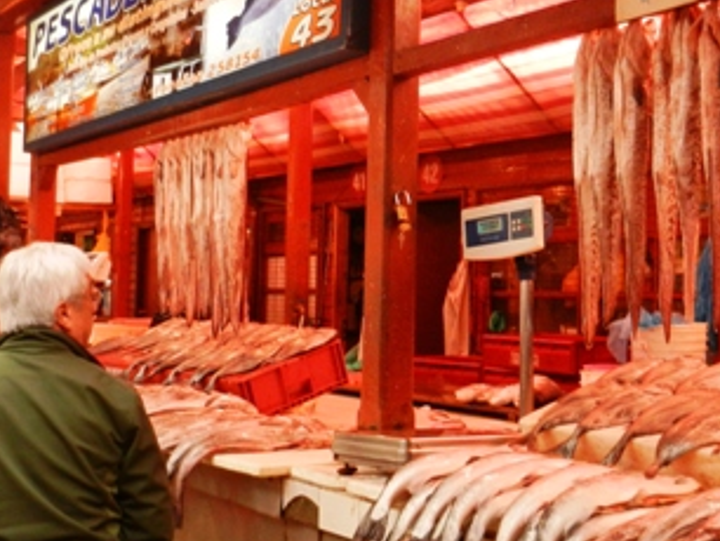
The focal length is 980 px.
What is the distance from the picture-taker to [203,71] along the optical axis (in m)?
5.85

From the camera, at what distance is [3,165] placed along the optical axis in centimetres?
902

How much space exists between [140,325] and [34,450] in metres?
6.09

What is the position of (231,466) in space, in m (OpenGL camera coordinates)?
(-0.60, -0.92, -4.64)

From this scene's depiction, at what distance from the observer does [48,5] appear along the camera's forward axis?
26.9ft

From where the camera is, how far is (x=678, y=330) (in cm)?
618

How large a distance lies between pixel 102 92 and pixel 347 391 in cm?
336

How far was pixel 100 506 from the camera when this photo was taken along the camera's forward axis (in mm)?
3240

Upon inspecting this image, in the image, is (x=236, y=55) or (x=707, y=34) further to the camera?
(x=236, y=55)

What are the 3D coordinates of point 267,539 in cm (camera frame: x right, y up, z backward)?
(-45, -131, -483)

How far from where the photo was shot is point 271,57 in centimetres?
522

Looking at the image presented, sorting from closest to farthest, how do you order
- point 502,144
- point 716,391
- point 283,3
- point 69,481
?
point 69,481, point 716,391, point 283,3, point 502,144

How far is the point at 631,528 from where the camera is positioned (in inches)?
117

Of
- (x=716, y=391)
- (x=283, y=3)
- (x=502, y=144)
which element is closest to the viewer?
(x=716, y=391)

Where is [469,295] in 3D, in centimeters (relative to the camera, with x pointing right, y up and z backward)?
(126, -28, -1127)

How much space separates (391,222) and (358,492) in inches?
48.4

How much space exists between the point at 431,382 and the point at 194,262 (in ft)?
15.1

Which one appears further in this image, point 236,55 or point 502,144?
point 502,144

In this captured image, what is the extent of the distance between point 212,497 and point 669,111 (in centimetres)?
318

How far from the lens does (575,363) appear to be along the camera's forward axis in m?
9.32

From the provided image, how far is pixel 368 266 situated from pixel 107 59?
131 inches

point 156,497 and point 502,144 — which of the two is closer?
point 156,497

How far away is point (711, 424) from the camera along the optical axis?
11.9 ft
